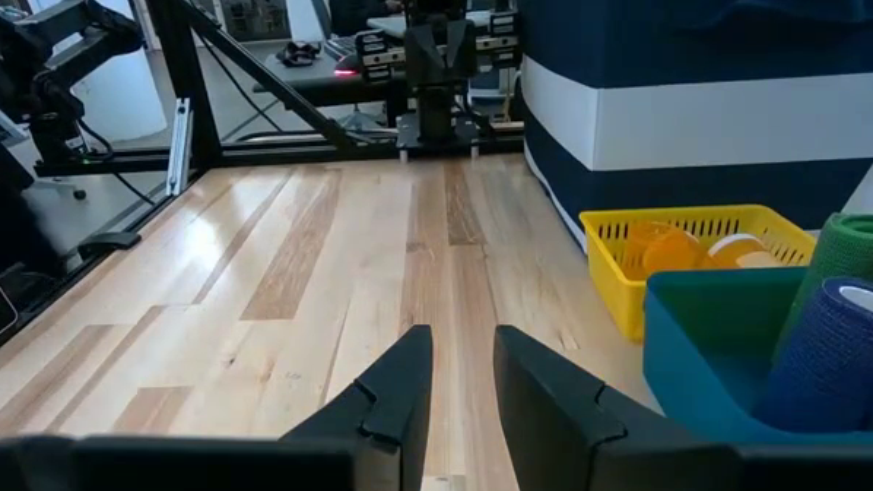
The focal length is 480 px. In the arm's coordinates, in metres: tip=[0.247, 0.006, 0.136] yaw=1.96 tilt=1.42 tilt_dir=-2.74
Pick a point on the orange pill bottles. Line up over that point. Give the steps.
Orange pill bottles: at (673, 252)
Where the gripper would land: below the image
Gap right in the image ≈ 0.187 m
Gap up in the image ≈ 0.247 m
Image right, in the arm's axes = (cos(yaw), sin(yaw)) = (cos(1.96), sin(1.96)) = (-0.379, 0.925)
Image up, in the arm's axes = (-sin(yaw), cos(yaw)) = (-0.925, -0.379)
Move = gap right × image right + gap up × image up = 0.187 × (-0.379, 0.925) + 0.247 × (-0.925, -0.379) = (-0.299, 0.079) m
New position = tip + move = (0.247, 0.006) + (-0.299, 0.079) = (-0.052, 0.085) m
Length of the move = √((-0.299)² + 0.079²) = 0.309 m
Already lined up (within 0.02 m)? 0.309 ≥ 0.02, so no
